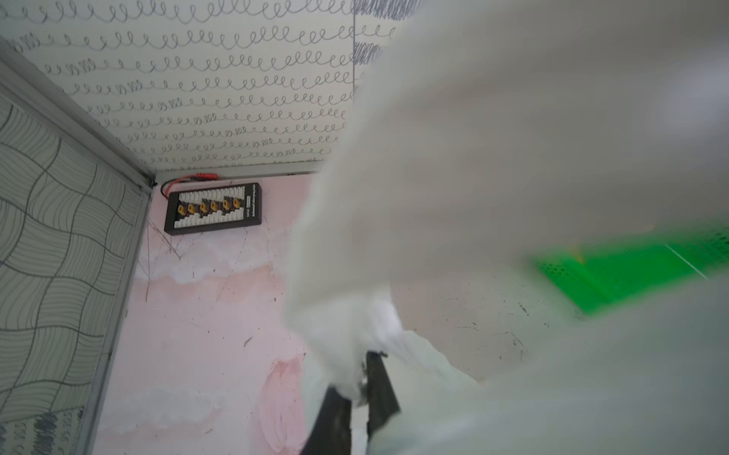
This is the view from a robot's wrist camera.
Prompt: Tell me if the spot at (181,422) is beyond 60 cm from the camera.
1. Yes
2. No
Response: 2.

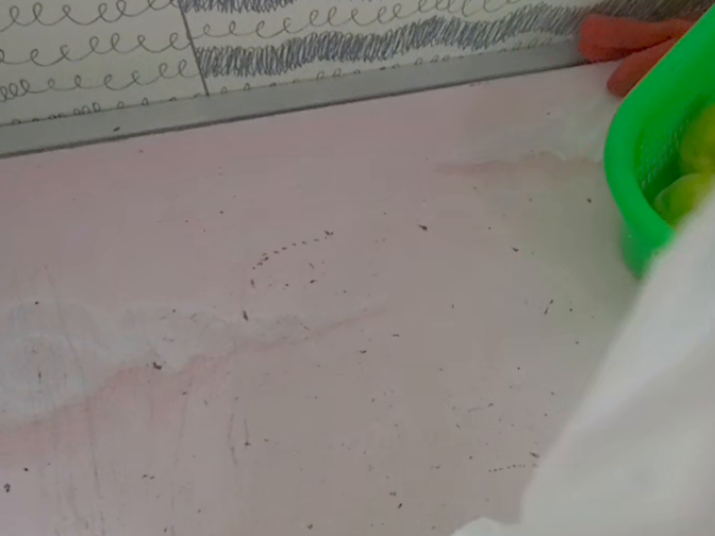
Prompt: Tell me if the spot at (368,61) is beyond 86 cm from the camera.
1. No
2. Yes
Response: 1.

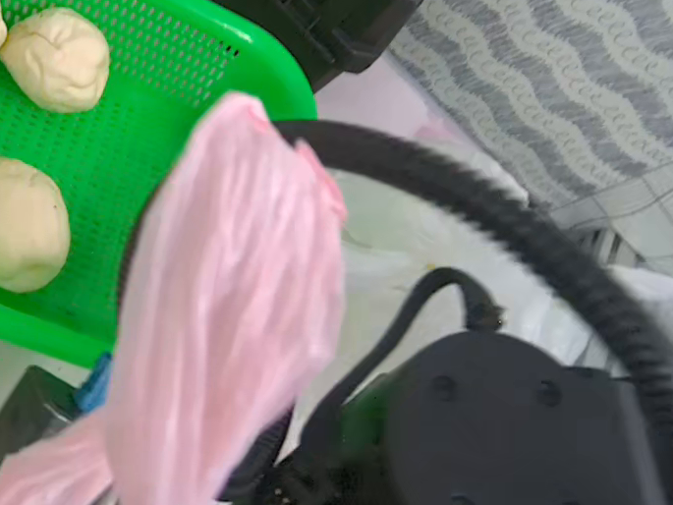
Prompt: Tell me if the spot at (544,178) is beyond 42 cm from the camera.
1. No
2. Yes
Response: 2.

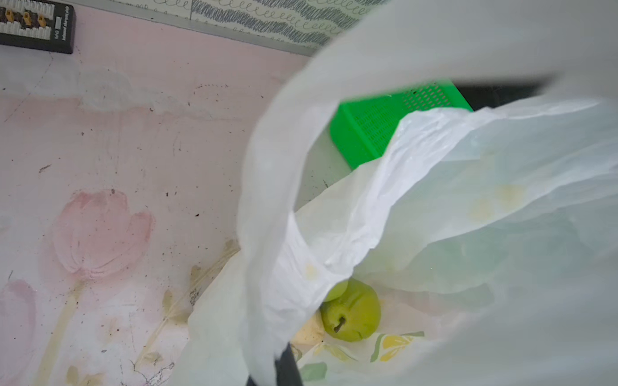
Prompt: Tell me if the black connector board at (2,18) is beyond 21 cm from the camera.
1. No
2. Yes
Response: 2.

